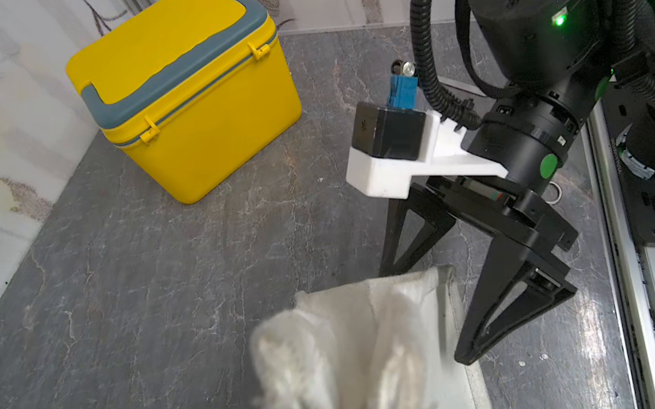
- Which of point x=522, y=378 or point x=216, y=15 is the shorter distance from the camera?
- Point x=522, y=378
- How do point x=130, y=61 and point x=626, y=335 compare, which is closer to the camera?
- Point x=626, y=335
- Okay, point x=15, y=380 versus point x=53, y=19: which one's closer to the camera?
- Point x=15, y=380
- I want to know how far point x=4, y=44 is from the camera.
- ~19.1 inches
